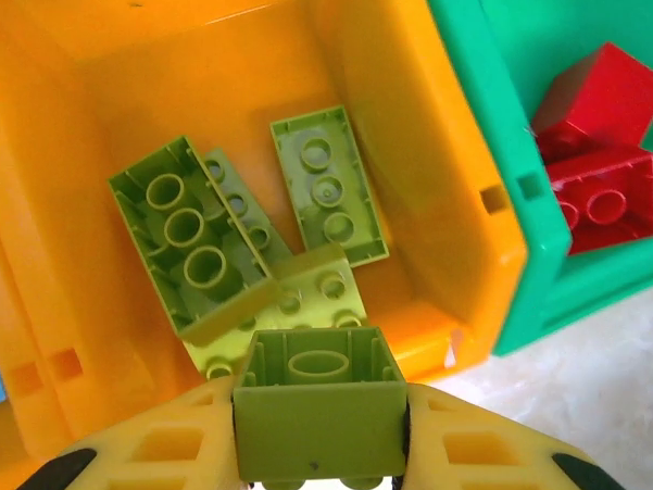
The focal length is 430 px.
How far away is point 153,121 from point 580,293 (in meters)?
0.179

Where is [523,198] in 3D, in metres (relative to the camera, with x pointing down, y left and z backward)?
(-0.012, -0.052, -0.113)

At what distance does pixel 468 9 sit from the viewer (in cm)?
11.5

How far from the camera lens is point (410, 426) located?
73mm

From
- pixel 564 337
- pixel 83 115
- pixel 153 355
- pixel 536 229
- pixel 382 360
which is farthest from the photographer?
pixel 564 337

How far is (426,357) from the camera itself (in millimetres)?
148

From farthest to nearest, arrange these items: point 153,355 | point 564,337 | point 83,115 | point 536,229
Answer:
point 564,337 > point 83,115 > point 153,355 > point 536,229

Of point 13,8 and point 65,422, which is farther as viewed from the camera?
point 13,8

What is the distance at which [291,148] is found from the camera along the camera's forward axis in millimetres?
176

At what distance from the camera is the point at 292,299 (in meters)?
0.148

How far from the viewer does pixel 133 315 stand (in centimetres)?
13.1

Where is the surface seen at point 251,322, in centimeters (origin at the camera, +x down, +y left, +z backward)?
(2.6, 2.6, -14.6)

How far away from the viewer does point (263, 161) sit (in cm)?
18.2

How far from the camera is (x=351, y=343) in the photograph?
0.100 m

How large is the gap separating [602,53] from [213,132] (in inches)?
6.34

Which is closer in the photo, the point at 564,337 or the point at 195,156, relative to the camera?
the point at 195,156

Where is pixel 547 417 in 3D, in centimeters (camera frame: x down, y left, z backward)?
(7.9, -10.1, -19.3)

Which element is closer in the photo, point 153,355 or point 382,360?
point 382,360

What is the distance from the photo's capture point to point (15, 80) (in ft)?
0.369

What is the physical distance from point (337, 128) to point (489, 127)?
0.076m

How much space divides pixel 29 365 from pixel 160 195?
0.218 feet

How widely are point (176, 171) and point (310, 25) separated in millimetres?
91

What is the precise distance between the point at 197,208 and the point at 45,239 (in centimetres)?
5.3
